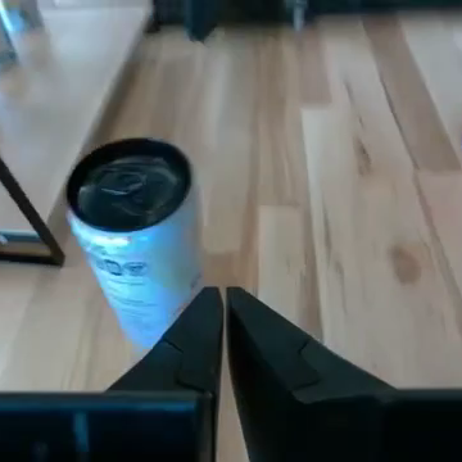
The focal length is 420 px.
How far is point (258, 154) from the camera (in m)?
0.407
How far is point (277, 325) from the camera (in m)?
0.081
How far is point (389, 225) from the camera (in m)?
0.336
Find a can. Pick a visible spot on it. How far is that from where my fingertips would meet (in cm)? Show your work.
Where the fingertips would meet: at (224, 307), depth ~ 11.0 cm
Can: at (139, 250), depth ~ 16.9 cm
Forward = object depth - fingertip depth = 16.9 - 11.0 = 5.9 cm
Right of the fingertips ~ -2.9 cm
Down from the fingertips ~ -1.3 cm
Total distance = sqrt(forward**2 + right**2 + down**2) = sqrt(5.9**2 + (-2.9)**2 + (-1.3)**2) = 6.7 cm
